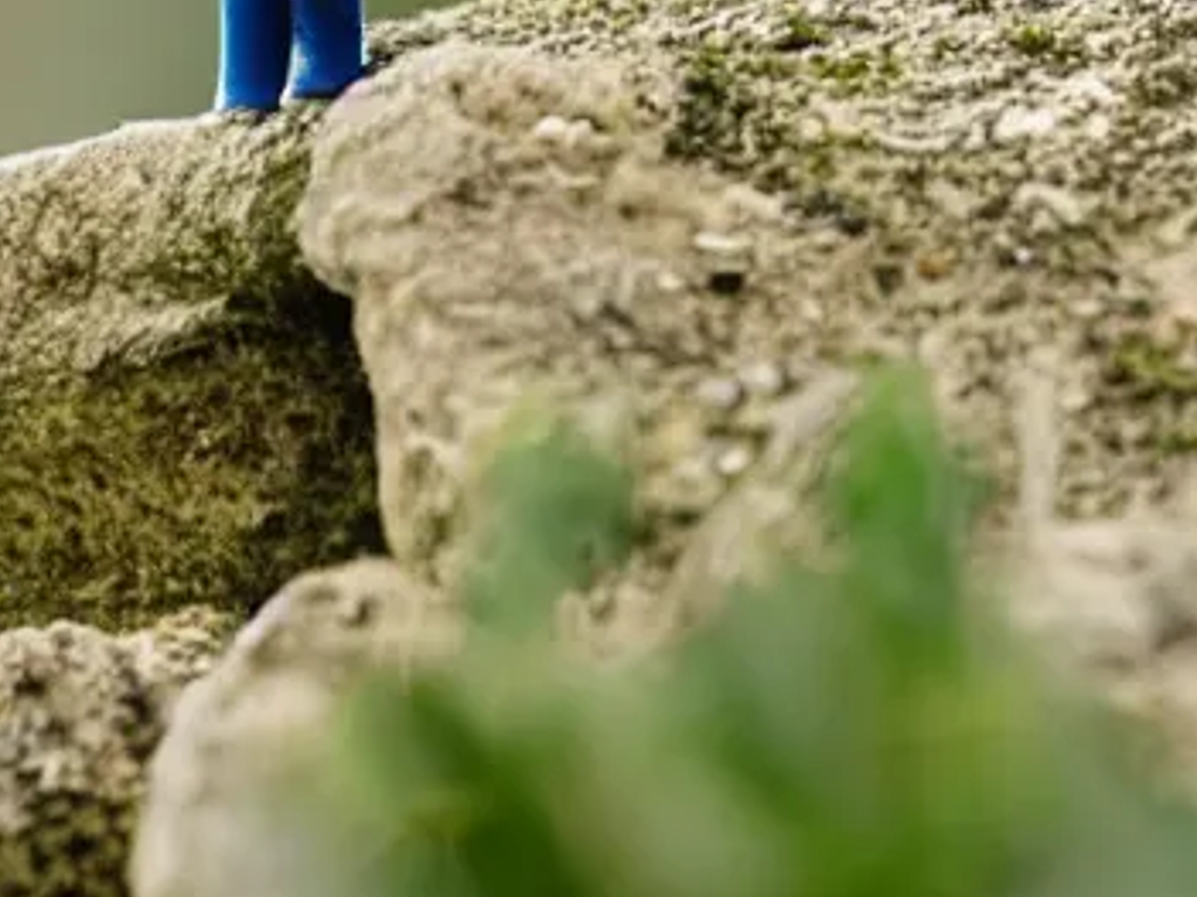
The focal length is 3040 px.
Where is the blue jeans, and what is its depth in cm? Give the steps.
Location: (291, 39)
Endpoints: (219, 80), (359, 5)
Apparent size = √((359 - 219)² + (80 - 5)²) = 159 px
Actual size ≈ 1.8 cm
Depth = focal length · actual size / apparent size = 3040 · 1.8 / 159 = 34.4 cm
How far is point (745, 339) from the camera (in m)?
0.296
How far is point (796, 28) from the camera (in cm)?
35.4
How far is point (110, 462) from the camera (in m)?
0.342
